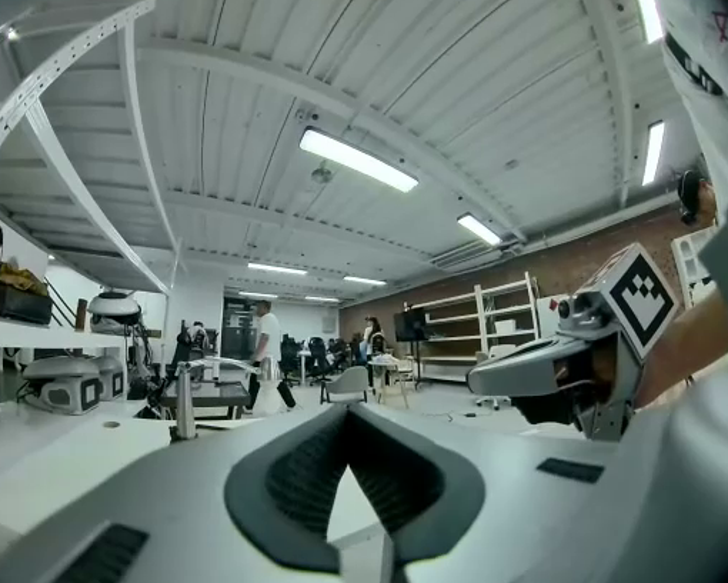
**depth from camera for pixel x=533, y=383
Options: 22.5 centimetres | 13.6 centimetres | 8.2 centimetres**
13.6 centimetres

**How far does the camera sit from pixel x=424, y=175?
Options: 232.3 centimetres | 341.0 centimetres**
232.3 centimetres

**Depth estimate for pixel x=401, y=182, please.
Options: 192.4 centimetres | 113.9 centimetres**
192.4 centimetres

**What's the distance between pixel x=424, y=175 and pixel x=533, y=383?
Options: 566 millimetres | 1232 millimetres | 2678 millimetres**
2678 millimetres

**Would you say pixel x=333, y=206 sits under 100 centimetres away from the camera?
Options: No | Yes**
No

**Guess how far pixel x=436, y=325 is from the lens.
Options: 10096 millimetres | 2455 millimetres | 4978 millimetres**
4978 millimetres

